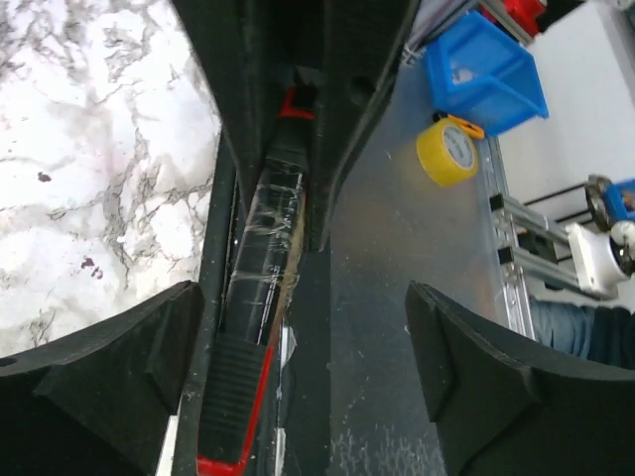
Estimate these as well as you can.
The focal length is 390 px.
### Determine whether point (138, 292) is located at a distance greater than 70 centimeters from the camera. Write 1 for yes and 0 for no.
0

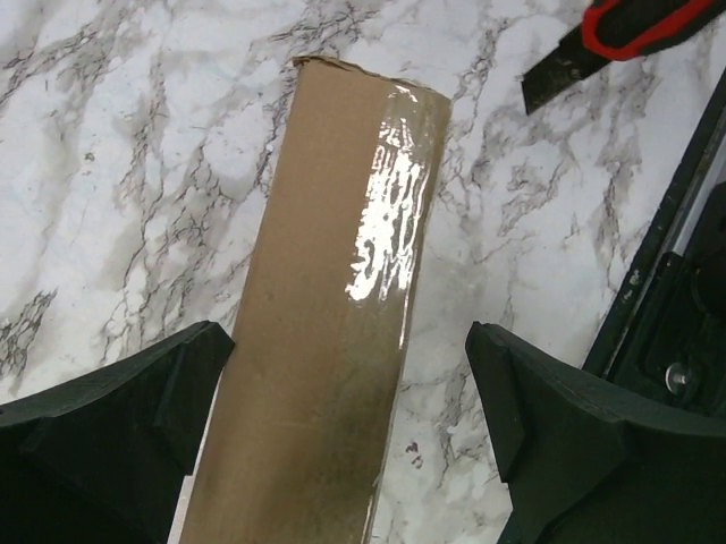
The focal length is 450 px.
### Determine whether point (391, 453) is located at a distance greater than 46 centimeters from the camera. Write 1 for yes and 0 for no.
0

